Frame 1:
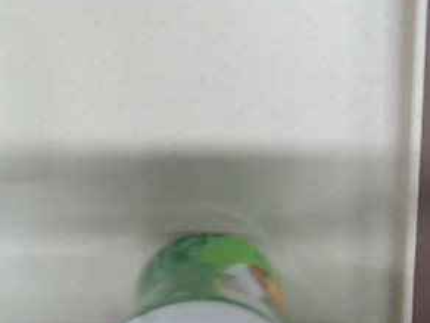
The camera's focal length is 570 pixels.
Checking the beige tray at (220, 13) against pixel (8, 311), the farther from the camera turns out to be pixel (8, 311).
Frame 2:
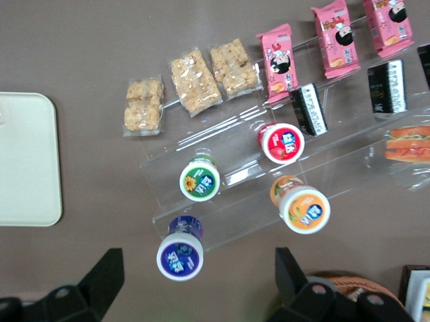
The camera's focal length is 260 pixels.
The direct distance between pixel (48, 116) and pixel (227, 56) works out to 362 millimeters.
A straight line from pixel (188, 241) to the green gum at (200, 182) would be 83 millimeters long.
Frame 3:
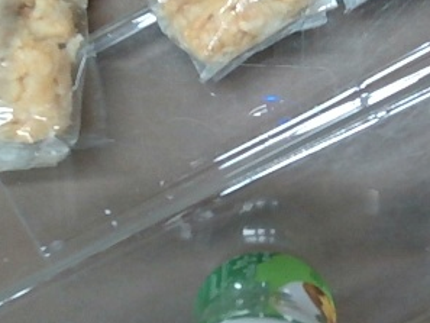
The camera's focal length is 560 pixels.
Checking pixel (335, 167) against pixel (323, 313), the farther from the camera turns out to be pixel (335, 167).
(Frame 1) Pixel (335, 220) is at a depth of 193 millimeters.
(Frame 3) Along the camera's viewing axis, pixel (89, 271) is 301 millimeters out.
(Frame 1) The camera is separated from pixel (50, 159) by 203 millimeters.
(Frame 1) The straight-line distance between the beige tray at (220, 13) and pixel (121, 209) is 76 millimeters.
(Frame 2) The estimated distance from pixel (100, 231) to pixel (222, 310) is 317 millimeters.
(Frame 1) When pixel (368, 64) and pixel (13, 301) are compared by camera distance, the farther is pixel (13, 301).
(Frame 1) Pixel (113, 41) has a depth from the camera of 192 millimeters.
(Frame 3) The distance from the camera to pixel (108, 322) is 302 millimeters.
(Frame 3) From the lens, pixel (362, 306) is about 282 millimeters away.
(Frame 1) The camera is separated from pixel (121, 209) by 203 millimeters.
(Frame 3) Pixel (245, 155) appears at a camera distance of 282 millimeters.
